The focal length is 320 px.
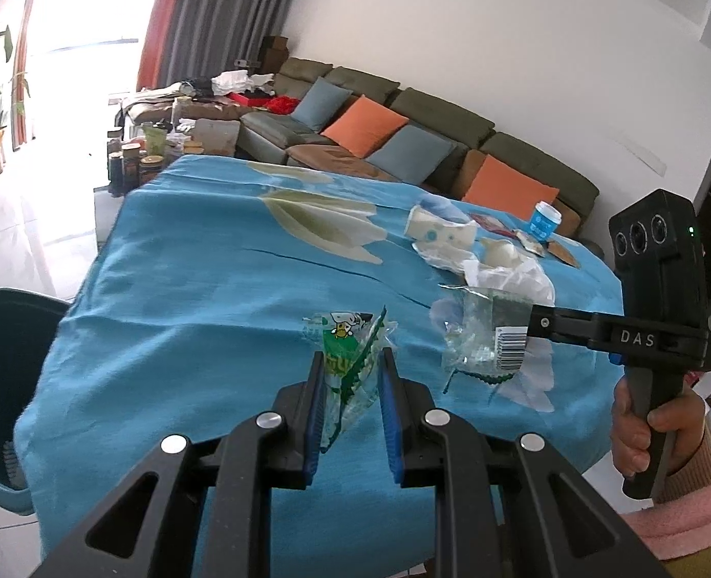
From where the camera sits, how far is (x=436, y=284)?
29.3 centimetres

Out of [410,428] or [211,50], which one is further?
[211,50]

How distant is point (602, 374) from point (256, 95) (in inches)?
111.41

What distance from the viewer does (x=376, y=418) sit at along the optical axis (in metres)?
0.163

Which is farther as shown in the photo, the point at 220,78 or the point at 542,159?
the point at 220,78

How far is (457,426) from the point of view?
0.074m

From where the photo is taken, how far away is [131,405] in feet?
0.385

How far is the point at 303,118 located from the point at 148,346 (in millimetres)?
2226

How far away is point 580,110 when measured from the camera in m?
1.186

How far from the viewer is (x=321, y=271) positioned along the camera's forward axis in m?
0.248

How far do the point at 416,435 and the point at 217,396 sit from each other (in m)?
0.107

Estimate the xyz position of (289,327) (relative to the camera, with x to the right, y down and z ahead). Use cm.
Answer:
(-4.0, 2.4, 18.9)

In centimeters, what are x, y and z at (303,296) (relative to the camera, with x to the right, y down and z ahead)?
(-3.6, 0.5, 21.6)

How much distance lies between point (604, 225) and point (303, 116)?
6.785 ft

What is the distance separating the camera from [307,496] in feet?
0.393

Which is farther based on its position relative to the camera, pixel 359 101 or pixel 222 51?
pixel 222 51

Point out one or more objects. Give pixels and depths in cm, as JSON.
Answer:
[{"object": "blue tablecloth", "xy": [204, 266], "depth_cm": 20.9}]

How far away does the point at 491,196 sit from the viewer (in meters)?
1.368
